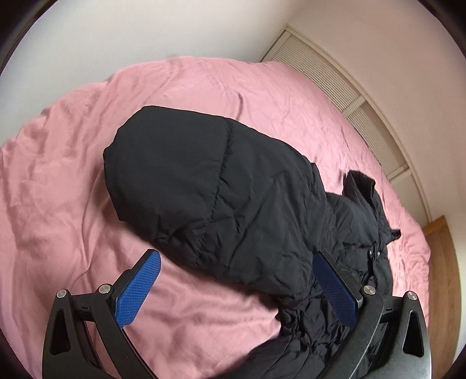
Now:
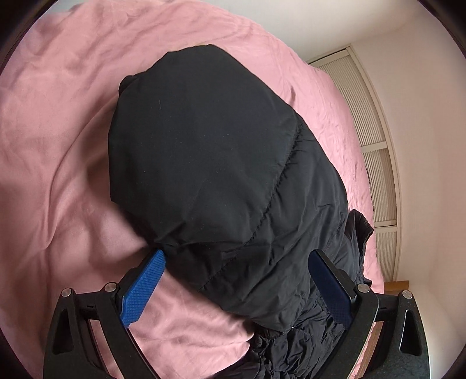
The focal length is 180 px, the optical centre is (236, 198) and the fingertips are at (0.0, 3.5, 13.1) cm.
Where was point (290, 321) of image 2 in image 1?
[295, 282]
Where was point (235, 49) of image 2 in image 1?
[172, 91]
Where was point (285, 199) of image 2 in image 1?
[231, 181]
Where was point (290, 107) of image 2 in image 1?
[218, 117]
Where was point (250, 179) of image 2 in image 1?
[195, 177]
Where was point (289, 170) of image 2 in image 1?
[227, 160]
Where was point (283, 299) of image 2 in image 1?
[268, 260]
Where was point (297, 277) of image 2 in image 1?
[275, 238]
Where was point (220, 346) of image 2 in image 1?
[241, 323]
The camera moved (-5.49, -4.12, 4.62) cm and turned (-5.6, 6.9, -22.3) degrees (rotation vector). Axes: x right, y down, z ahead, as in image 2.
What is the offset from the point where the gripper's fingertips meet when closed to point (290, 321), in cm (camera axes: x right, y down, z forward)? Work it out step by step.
In image 1: (295, 282)
Lens distortion: too large to triangulate
Estimated depth ≈ 16.5 cm
Right of the camera ≈ 6.3 cm
Down from the camera ≈ 14.1 cm
From the fingertips = (right, down, depth) - fingertips = (6.3, 14.1, 16.5) - (0.0, 3.5, 13.1) = (6.3, 10.6, 3.4) cm
Between the fingers? no
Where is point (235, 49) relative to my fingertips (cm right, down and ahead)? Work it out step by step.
In image 1: (172, 91)
Lens distortion: too large to triangulate
Estimated depth ≈ 18.3 cm
Right of the camera ≈ -0.1 cm
Down from the camera ≈ -20.3 cm
From the fingertips = (right, down, depth) - fingertips = (-0.1, -20.3, 18.3) - (0.0, 3.5, 13.1) = (-0.1, -23.8, 5.2) cm
Between the fingers? no
